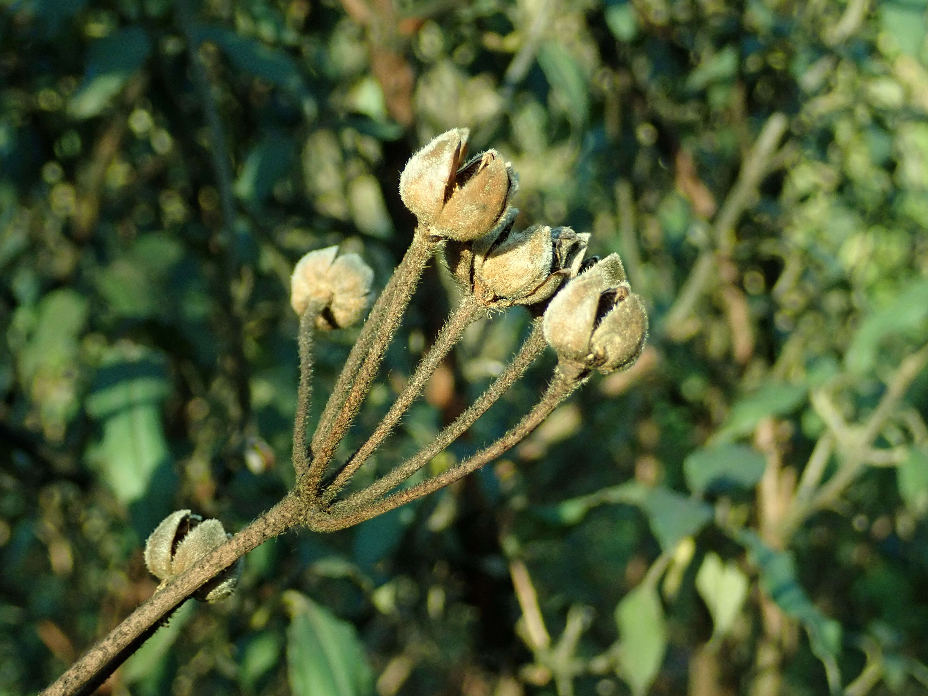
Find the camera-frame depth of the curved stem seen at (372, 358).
13.4 centimetres
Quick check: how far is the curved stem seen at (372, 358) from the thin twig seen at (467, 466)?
1.3 centimetres
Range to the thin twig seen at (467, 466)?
13.2 centimetres
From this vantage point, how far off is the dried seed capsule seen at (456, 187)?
13.5 centimetres
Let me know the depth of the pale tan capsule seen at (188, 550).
14.1 centimetres
